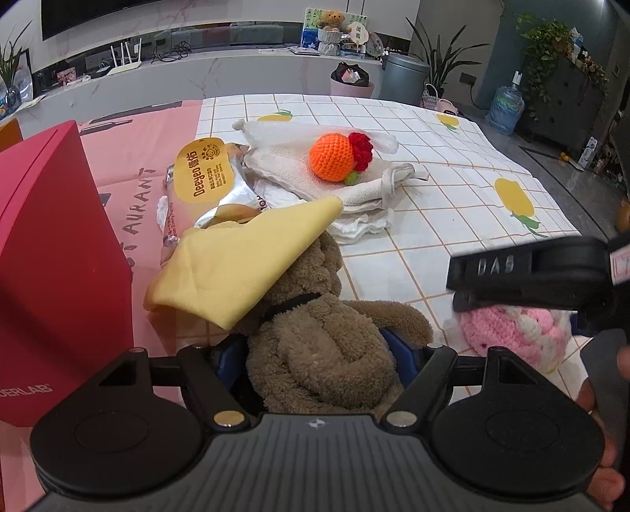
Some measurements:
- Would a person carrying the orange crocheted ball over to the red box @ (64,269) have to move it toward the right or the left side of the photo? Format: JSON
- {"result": "left"}
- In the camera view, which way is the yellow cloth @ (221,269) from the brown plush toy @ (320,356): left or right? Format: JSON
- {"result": "left"}
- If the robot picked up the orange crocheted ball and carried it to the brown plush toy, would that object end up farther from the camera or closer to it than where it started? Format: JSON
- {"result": "closer"}
